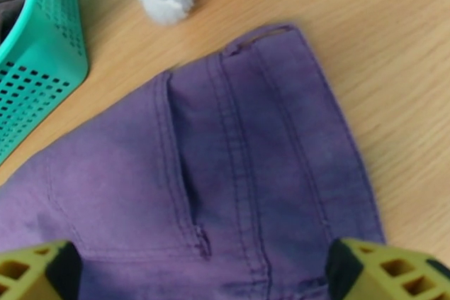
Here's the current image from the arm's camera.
1. From the camera's view, to sweep the back pocket seen at (119,194) away from the gripper, do you sweep to the right?
no
2. If a plan requires the back pocket seen at (119,194) to be right of the gripper in the camera view, is that requirement met?
no
